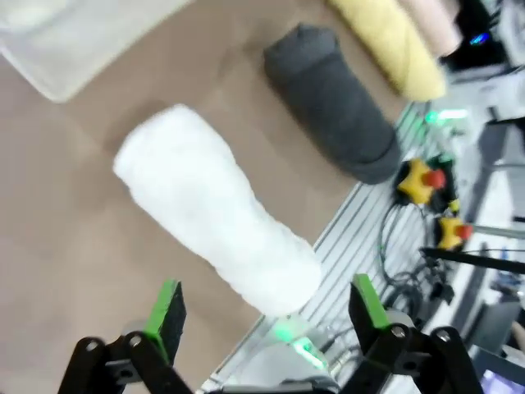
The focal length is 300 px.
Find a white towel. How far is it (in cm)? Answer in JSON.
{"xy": [215, 207], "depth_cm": 22.6}
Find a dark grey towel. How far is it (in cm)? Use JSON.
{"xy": [334, 102], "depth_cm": 28.5}
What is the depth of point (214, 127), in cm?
29.6
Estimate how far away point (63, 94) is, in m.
0.221
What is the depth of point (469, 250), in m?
0.756
